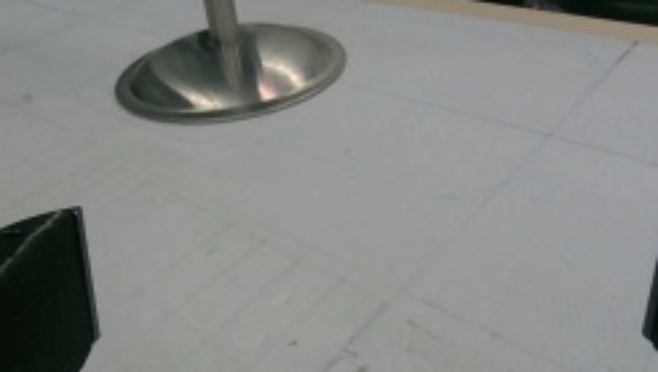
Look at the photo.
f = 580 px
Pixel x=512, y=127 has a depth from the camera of 285 millimetres.
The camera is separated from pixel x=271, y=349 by 182 millimetres.
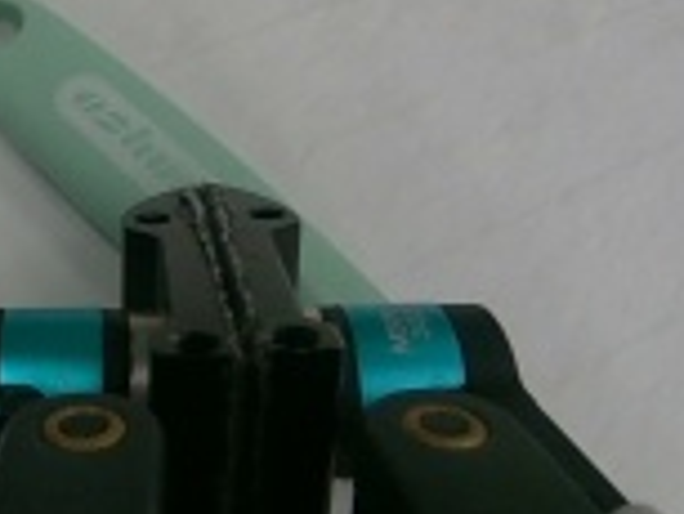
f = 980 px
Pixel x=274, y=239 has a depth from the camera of 91 millimetres.
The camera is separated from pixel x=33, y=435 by 65 millimetres.
